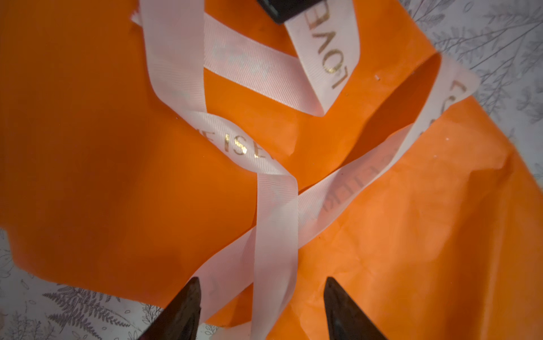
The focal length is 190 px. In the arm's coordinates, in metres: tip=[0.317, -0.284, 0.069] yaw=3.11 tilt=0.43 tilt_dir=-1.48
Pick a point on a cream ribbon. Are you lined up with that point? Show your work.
Cream ribbon: pixel (276, 224)
Spot straight below the gripper: (263, 266)
Gap right in the image ≈ 0.007 m
Gap up in the image ≈ 0.023 m
Image right, in the arm's axes = (cos(yaw), sin(yaw)) = (cos(3.11), sin(3.11)) = (-1.000, 0.032)
Image up, in the arm's axes = (-sin(yaw), cos(yaw)) = (-0.032, -1.000)
Move = gap right × image right + gap up × image up = 0.007 × (-1.000, 0.032) + 0.023 × (-0.032, -1.000) = (-0.008, -0.023) m
Goal = tip + move = (0.317, -0.284) + (-0.008, -0.023) = (0.309, -0.307) m
Length of the move = √((-0.008)² + (-0.023)²) = 0.024 m
Lined up (within 0.02 m)? 0.024 ≥ 0.02, so no
